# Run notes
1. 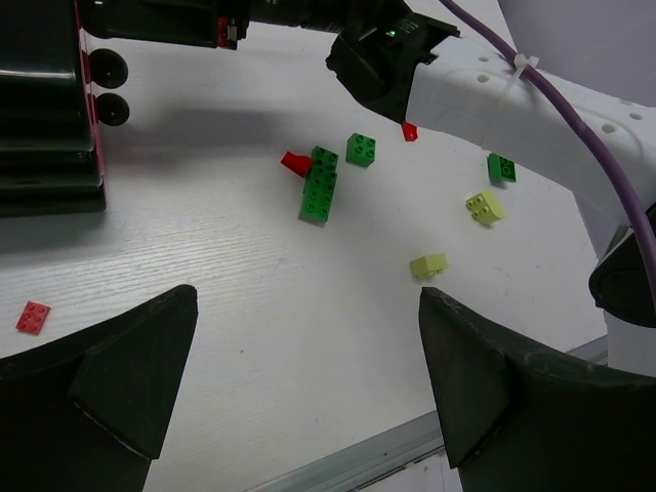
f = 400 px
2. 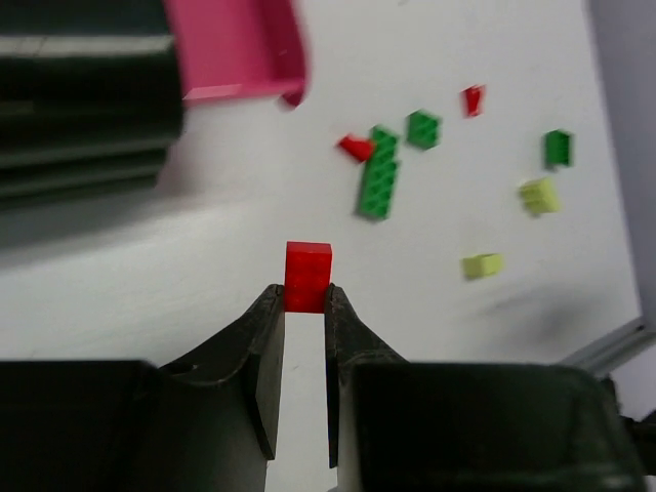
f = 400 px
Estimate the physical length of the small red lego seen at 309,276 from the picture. 2.5 cm
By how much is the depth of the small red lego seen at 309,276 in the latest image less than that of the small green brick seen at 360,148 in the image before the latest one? 36.3 cm
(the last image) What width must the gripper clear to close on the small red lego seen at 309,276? 1.6 cm
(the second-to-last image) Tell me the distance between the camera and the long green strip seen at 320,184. 46.5 cm
